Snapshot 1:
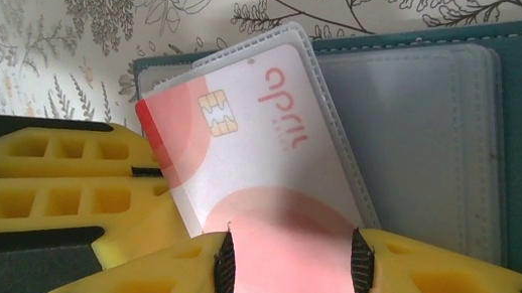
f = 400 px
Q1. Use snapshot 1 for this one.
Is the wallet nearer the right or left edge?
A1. Right

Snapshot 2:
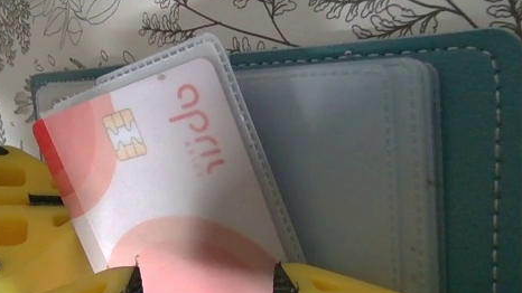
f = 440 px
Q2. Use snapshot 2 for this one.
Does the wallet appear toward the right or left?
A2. Right

